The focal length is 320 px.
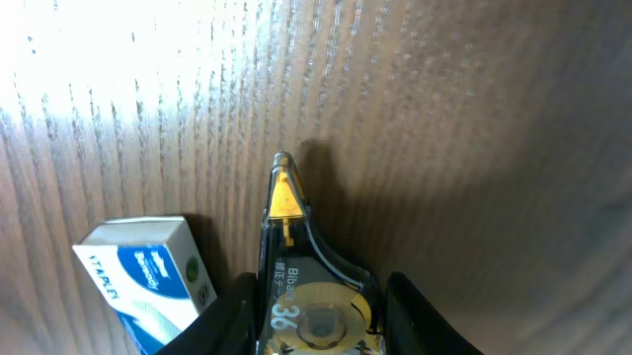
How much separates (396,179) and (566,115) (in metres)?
0.043

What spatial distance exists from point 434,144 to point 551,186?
0.035 metres

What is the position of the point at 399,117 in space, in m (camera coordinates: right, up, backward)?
(0.020, 0.015, -0.080)

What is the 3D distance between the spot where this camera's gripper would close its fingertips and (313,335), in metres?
0.016

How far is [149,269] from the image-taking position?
89 mm

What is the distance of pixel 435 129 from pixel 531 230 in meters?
0.045

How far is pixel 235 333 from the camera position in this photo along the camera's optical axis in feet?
0.226

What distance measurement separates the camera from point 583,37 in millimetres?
69

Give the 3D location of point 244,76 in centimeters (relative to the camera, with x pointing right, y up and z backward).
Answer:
(-1.8, 2.5, -7.8)

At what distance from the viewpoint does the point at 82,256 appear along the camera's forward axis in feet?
0.297

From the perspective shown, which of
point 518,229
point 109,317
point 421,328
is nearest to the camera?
point 421,328

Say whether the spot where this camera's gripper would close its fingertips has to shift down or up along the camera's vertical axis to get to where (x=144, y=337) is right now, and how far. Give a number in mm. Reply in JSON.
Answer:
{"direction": "down", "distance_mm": 19}

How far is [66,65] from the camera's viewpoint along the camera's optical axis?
80 millimetres

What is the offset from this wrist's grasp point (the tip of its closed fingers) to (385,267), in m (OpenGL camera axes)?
(0.023, 0.005, -0.008)

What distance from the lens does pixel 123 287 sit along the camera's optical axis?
3.68 inches

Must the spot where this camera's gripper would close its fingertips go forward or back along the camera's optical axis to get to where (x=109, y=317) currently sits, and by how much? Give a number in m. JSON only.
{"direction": "forward", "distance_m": 0.030}

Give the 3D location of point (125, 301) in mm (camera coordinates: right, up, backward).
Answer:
(-58, -37, -96)

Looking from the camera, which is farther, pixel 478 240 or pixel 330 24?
pixel 478 240

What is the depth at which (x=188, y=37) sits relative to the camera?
0.245 feet

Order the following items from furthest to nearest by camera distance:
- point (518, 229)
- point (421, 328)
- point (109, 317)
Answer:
1. point (109, 317)
2. point (518, 229)
3. point (421, 328)

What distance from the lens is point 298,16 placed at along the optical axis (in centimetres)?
7.1

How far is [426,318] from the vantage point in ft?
0.217

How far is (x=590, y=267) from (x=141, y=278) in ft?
0.442

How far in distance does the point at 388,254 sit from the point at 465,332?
0.154 feet

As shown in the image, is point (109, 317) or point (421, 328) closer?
point (421, 328)

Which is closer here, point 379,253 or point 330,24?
point 330,24

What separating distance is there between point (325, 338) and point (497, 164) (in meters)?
0.064
